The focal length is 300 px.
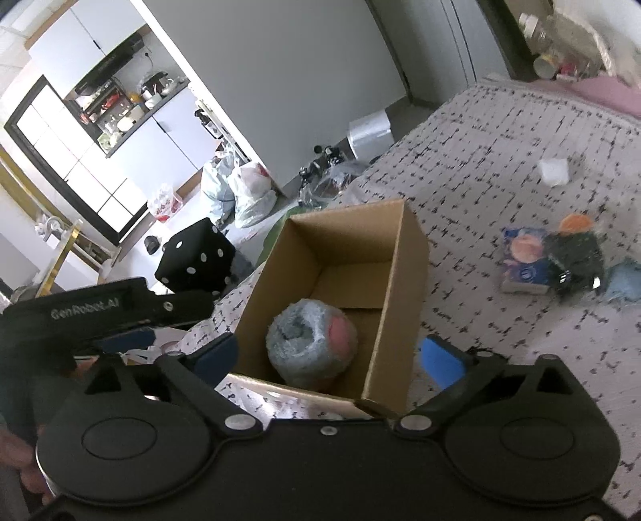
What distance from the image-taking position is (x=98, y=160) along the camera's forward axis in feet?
6.611

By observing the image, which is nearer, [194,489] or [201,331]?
[194,489]

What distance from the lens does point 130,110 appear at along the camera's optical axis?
1.771 meters

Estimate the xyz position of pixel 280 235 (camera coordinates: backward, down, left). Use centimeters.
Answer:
(-34.5, -3.4, 5.7)

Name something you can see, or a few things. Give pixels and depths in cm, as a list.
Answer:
- white wad (555, 170): 28.2 cm
- tissue pack (525, 261): 25.1 cm
- box (405, 257): 25.6 cm

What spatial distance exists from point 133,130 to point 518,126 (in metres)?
2.420

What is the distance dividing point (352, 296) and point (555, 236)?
0.240m

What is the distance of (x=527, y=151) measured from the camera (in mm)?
346

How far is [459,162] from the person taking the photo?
40.5 cm

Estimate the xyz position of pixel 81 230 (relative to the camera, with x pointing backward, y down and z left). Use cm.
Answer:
(-216.6, -32.8, 242.1)

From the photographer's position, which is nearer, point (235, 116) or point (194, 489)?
point (194, 489)

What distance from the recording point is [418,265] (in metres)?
0.283

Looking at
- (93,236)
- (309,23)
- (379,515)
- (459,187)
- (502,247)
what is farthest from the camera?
(93,236)

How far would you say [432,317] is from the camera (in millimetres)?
297

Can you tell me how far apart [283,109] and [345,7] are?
626 millimetres

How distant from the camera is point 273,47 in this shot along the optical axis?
1.015 meters

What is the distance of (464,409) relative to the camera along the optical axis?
0.197ft

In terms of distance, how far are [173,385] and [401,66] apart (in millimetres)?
1718
